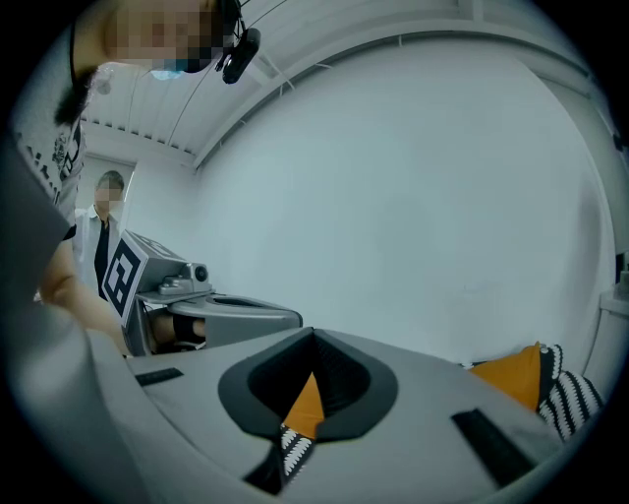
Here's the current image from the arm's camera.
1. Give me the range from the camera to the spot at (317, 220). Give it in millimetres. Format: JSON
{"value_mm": 677}
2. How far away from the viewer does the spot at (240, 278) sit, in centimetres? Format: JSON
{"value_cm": 92.4}
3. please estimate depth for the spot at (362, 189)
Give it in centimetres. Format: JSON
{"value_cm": 57.5}
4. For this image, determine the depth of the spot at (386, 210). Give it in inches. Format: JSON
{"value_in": 20.6}
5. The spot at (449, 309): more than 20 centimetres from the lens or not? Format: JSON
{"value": true}
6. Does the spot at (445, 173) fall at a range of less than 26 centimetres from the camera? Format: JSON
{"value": false}
